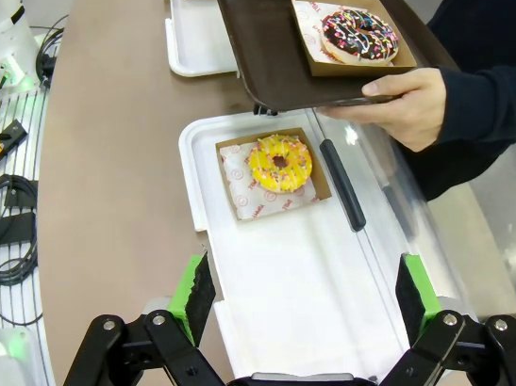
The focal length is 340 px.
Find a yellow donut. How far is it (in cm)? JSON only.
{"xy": [279, 160], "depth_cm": 50.6}
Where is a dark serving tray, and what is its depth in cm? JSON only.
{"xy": [260, 22], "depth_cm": 40.0}
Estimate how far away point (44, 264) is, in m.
0.382
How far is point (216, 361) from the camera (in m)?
0.377
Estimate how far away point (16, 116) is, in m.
0.636
